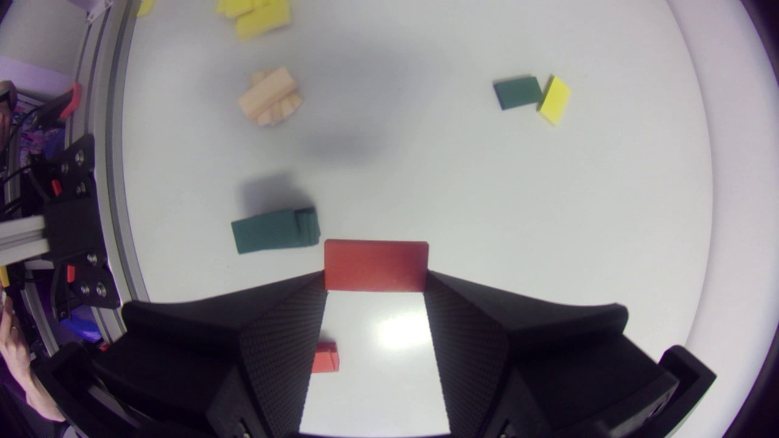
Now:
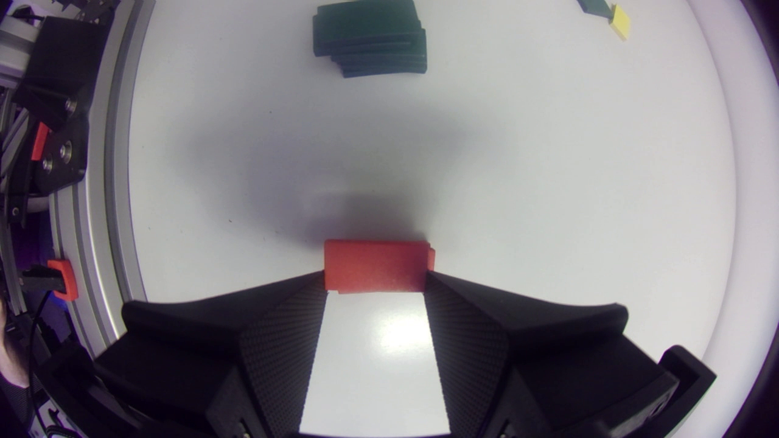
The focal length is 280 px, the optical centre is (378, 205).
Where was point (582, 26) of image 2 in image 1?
[494, 133]
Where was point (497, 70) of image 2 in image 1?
[383, 221]
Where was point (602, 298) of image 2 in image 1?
hidden
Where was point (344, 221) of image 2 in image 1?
hidden
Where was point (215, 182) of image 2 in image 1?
hidden
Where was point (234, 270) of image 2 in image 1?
hidden
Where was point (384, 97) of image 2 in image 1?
[296, 257]
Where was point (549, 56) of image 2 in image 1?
[441, 190]
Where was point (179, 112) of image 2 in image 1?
[170, 256]
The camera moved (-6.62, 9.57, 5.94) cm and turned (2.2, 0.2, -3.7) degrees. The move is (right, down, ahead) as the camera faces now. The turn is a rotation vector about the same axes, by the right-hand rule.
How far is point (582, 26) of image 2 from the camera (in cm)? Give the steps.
Match in image 1: (494, 133)
Lens distortion: too large to triangulate
Depth ≈ 13.5 cm
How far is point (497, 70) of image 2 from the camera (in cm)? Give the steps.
Match in image 1: (383, 221)
Lens distortion: too large to triangulate
Depth ≈ 13.5 cm
